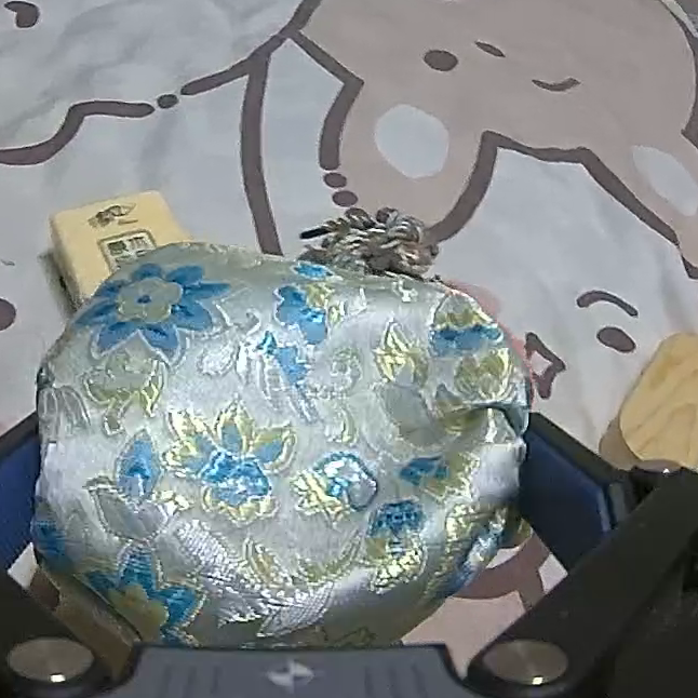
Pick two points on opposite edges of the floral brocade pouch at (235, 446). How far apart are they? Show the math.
Physical size ≈ 7.8 cm
Endpoints: (41, 439), (521, 457)
Size in pixels = √((521 - 41)² + (457 - 439)²) = 480 px
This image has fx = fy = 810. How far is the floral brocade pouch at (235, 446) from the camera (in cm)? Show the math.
Depth = focal length × physical size / size in pixels = 810 × 7.8 / 480 = 13.2 cm
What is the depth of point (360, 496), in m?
0.12
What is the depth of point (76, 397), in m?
0.13
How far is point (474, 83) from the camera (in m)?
0.51
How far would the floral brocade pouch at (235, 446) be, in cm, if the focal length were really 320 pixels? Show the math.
Depth = focal length × physical size / size in pixels = 320 × 7.8 / 480 = 5.2 cm
